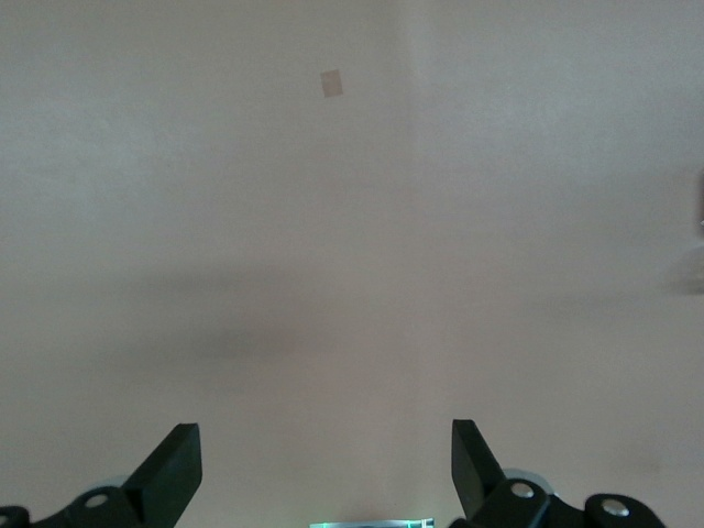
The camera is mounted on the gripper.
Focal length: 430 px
From where this photo was taken, how far away is the surface at column 352, row 397? I need it in millimeters. Roughly is fine. Spell it out.
Answer: Six hundred twelve millimetres.
Can you tell how far the surface at column 117, row 186 is from the camera? I need it in millimeters. Roughly is fine. Spell it out.
Answer: Five hundred fifty-four millimetres.
Checking: how far is the surface at column 254, row 244 from my camera right now? I need it in millimeters. Roughly is fine. Spell it out.
Answer: Five hundred sixty-eight millimetres.
